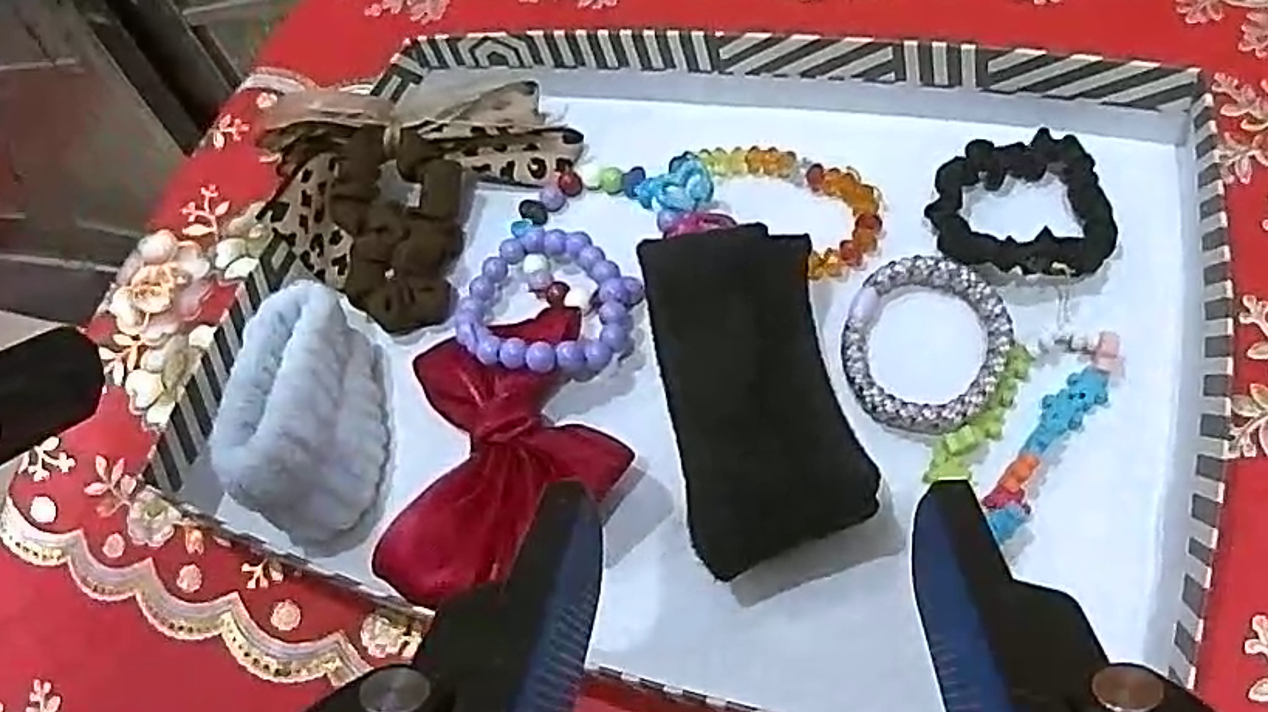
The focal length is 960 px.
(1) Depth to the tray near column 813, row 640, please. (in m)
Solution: The distance between the lens and the tray near column 813, row 640 is 0.245 m.
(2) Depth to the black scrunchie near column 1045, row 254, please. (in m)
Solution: The distance between the lens and the black scrunchie near column 1045, row 254 is 0.286 m.
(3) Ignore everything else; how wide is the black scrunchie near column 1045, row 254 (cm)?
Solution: The width of the black scrunchie near column 1045, row 254 is 6.0 cm.
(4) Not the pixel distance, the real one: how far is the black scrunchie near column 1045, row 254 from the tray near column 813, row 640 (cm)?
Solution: The distance separating the black scrunchie near column 1045, row 254 and the tray near column 813, row 640 is roughly 13.5 cm.
